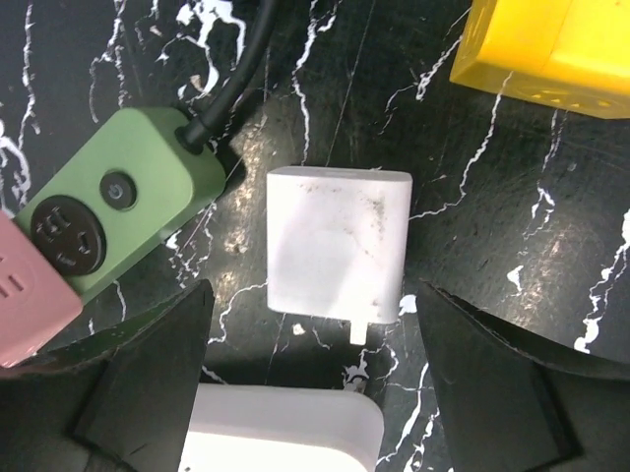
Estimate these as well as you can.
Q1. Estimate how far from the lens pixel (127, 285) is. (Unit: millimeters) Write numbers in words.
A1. Two hundred four millimetres.

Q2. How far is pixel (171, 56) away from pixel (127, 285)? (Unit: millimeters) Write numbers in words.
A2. One hundred seventeen millimetres.

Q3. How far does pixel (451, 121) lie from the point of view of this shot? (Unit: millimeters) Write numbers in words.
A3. One hundred fifty-three millimetres.

